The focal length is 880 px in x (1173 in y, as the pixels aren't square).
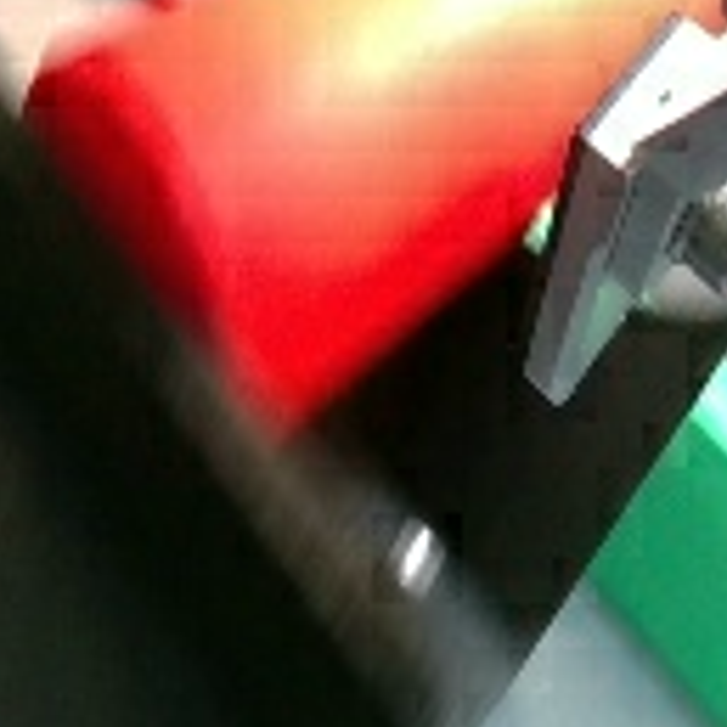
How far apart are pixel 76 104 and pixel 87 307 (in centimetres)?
2.0

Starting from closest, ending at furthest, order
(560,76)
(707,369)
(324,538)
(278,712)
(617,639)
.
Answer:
(324,538), (278,712), (560,76), (707,369), (617,639)

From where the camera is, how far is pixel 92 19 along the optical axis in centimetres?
31.7

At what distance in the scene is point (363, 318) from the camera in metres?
0.120

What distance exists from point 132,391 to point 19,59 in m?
0.166

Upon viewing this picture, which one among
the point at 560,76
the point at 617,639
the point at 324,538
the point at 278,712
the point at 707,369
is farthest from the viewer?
the point at 617,639

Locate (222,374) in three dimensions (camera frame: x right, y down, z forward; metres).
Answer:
(-0.016, 0.001, 0.097)

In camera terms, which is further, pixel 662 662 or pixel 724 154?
pixel 662 662

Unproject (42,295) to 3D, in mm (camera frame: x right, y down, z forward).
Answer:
(-43, -7, 115)

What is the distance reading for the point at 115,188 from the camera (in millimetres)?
106

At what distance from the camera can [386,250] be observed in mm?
119

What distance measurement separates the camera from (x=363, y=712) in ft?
0.302

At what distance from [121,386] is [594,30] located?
0.088 meters

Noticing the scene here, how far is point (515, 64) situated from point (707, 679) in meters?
0.166

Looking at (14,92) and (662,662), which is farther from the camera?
(662,662)

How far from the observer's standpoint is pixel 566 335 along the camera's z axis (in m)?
0.138

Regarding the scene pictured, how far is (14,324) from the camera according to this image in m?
0.128

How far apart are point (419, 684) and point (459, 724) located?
0.064m

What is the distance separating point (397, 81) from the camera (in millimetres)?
118

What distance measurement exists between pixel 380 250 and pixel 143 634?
51 millimetres

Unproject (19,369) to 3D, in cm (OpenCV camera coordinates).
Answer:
(-5.3, 0.1, 13.3)

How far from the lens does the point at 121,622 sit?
121mm

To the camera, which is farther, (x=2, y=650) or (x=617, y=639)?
(x=617, y=639)
